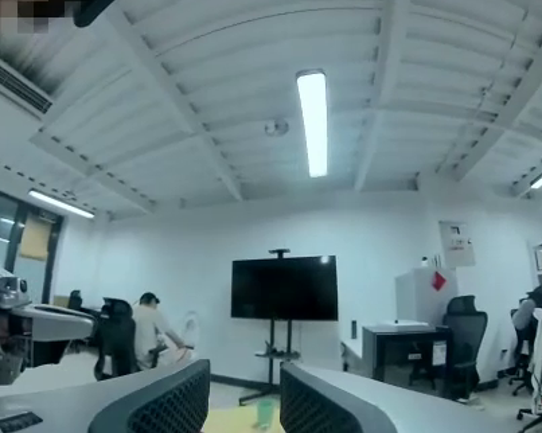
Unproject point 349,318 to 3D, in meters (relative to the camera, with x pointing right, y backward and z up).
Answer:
(1.631, -3.668, -1.955)

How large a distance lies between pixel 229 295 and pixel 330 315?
89.36 inches

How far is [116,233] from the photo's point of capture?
5.797 m

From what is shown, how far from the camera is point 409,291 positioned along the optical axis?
3.220 m

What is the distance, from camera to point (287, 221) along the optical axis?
189.94 inches

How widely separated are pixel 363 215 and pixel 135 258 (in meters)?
6.342

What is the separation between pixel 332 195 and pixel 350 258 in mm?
1573

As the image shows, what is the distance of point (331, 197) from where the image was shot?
4937mm

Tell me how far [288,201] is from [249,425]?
15.103ft

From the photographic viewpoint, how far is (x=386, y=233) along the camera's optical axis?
14.260ft

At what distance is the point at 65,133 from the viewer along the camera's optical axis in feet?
9.135

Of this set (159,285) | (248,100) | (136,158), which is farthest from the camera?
(159,285)

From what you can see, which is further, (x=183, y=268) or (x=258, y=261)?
(x=183, y=268)

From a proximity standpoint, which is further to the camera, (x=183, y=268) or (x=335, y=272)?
(x=183, y=268)

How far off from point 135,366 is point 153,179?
430.0 cm

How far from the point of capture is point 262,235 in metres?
4.757

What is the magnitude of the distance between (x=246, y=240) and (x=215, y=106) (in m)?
2.890

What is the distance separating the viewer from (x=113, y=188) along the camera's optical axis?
4.437 meters

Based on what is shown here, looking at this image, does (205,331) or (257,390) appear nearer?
(257,390)

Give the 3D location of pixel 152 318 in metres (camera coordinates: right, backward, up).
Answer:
(-1.784, -2.466, -1.494)

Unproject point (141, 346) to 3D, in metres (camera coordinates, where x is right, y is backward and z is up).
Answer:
(-1.796, -2.086, -1.772)

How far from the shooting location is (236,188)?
15.736 ft

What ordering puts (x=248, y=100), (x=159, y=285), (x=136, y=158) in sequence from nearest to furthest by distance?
(x=248, y=100), (x=136, y=158), (x=159, y=285)
